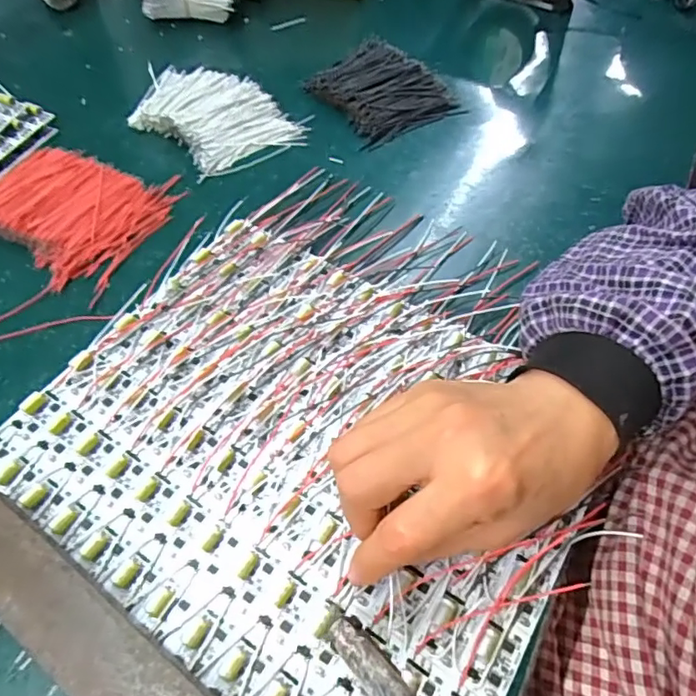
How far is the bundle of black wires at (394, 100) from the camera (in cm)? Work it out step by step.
Opposite edges: (360, 149), (449, 88)
Physical size ≈ 9.8 cm
Apparent size = √((449 - 360)² + (149 - 88)²) = 108 px
Focal length ≈ 550 px
Distance from the camera = focal length × physical size / apparent size = 550 × 9.8 / 108 = 49.9 cm
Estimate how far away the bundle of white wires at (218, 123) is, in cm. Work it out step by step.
Opposite edges: (128, 118), (309, 129)
Physical size ≈ 15.8 cm
Apparent size = √((309 - 128)² + (129 - 118)²) = 181 px
Distance from the camera = focal length × physical size / apparent size = 550 × 15.8 / 181 = 48.0 cm
